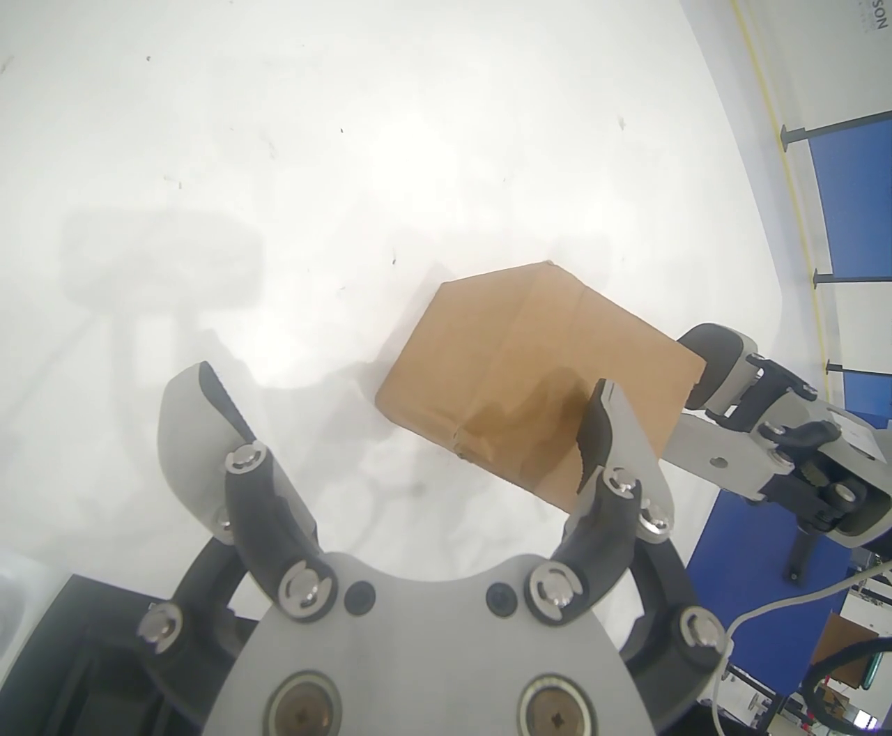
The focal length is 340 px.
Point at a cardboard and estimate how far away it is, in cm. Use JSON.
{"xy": [497, 374], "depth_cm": 11.6}
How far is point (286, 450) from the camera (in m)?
0.162
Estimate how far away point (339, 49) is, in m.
0.150
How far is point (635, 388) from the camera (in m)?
0.129
